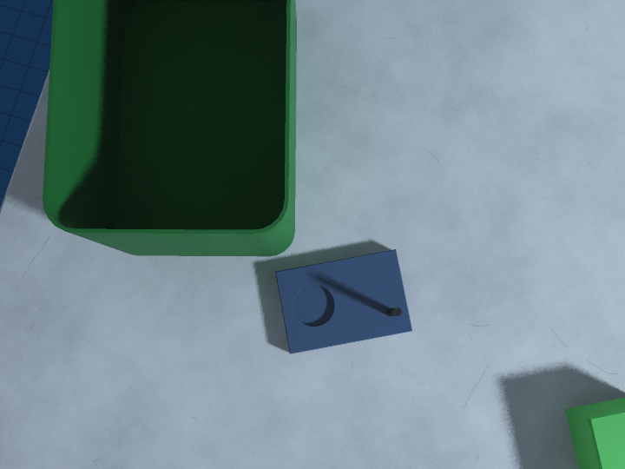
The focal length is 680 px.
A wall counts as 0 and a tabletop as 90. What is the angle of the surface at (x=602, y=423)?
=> 90 degrees.
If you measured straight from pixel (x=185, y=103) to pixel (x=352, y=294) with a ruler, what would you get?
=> 147 mm.
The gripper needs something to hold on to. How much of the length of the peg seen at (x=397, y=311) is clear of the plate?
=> 31 mm.
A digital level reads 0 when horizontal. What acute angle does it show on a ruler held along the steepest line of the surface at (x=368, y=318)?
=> 0 degrees.
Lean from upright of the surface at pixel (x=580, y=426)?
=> 0 degrees.
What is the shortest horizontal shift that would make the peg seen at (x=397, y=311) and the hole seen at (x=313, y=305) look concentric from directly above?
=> 42 mm.
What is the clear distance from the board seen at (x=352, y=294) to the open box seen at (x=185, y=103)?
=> 10 mm.
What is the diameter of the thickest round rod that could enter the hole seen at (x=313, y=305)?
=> 23 mm.
